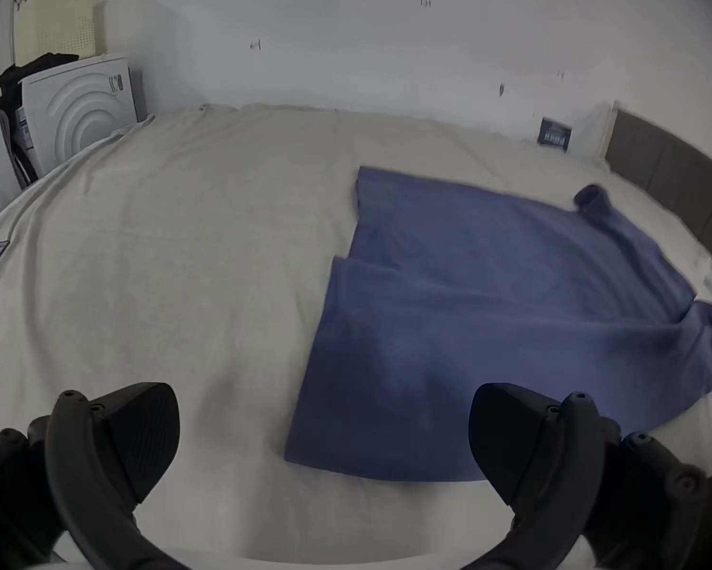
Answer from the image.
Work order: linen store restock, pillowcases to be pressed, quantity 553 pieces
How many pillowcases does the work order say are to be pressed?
The work order lists 553 pieces.

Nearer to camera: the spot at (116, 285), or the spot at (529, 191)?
The spot at (116, 285)

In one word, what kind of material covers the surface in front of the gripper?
Fabric

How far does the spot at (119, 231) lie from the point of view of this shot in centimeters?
~23.4 centimetres

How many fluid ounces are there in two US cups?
16 fluid ounces

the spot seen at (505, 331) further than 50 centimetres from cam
Nope

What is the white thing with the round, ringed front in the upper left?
It looks like a front-loading washing machine.

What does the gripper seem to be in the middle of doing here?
It seems to be folding or spreading out a piece of cloth.

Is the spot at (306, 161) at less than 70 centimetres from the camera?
Yep

